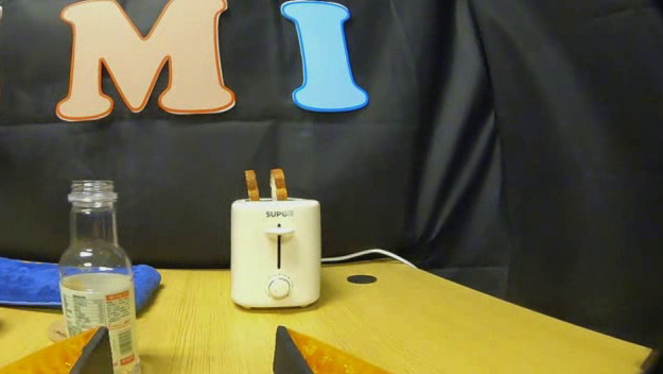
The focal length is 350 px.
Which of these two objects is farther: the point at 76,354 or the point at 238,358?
the point at 238,358

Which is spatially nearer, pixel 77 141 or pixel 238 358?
pixel 238 358

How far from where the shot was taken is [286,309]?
1.508 ft

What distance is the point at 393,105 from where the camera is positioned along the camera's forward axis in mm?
726

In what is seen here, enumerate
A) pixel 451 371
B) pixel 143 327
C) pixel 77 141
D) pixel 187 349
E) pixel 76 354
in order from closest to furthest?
1. pixel 76 354
2. pixel 451 371
3. pixel 187 349
4. pixel 143 327
5. pixel 77 141

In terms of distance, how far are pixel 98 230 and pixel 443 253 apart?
2.483 feet

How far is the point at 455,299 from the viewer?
0.48 m

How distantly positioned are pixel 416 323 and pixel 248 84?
564 millimetres

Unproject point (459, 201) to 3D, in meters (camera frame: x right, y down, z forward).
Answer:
(0.310, 0.036, 0.762)

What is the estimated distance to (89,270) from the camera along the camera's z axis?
0.640 feet

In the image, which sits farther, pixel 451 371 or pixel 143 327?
pixel 143 327

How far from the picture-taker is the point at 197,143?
614 millimetres

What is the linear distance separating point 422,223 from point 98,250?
26.92 inches

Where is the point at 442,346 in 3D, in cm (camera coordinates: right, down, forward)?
(14.3, 19.2, 32.9)

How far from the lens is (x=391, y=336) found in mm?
367

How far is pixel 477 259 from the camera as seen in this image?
0.77 metres

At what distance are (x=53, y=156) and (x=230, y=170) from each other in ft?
1.26

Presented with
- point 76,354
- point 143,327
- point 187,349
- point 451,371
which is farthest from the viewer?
point 143,327

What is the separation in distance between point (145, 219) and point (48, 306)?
1.027 feet

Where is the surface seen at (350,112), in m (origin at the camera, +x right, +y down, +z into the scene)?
(0.047, -0.175, 0.701)

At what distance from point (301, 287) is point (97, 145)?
0.50 meters

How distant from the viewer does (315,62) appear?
67.9cm

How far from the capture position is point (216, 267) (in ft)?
2.21
